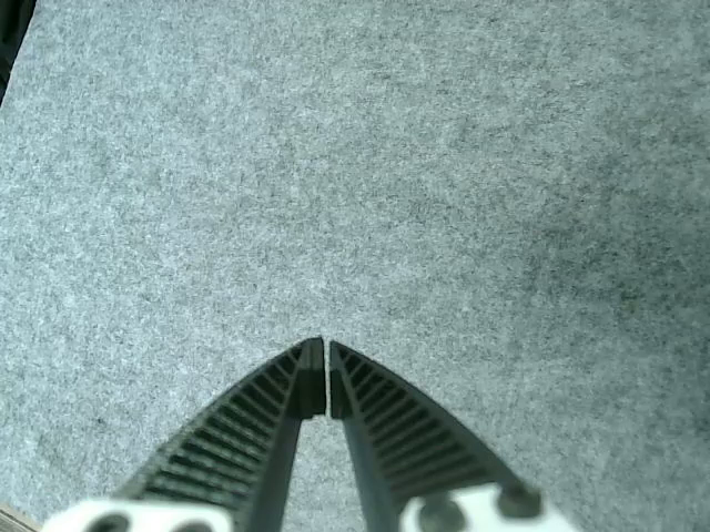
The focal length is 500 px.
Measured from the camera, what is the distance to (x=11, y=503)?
12.57 inches

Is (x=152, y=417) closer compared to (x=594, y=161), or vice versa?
(x=594, y=161)

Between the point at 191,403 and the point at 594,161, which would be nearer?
the point at 594,161

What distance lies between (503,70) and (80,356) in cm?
30.2

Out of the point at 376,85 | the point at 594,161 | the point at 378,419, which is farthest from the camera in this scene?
the point at 376,85

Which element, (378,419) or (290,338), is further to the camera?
(290,338)

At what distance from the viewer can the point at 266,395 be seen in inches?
4.29

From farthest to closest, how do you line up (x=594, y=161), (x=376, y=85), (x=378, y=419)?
(x=376, y=85) > (x=594, y=161) > (x=378, y=419)

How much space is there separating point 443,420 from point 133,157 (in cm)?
28.8

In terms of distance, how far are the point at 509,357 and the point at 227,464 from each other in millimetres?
190

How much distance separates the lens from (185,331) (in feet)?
0.986

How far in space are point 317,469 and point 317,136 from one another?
185 mm

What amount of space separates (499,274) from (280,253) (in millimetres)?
122

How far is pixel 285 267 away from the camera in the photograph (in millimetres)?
287

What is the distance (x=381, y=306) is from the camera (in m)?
0.269

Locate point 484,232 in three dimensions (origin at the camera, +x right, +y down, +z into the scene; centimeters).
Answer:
(6.8, -1.8, 25.8)

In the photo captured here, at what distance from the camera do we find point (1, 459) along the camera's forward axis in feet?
1.065

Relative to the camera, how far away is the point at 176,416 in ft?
0.974

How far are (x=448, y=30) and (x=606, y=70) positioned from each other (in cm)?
8.3

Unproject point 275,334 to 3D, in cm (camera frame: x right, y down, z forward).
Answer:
(-4.4, 3.9, 28.5)

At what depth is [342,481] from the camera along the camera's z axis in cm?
26.7

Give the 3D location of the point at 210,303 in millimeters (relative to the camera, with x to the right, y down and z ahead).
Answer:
(-85, 22, 298)

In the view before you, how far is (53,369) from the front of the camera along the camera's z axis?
0.322m
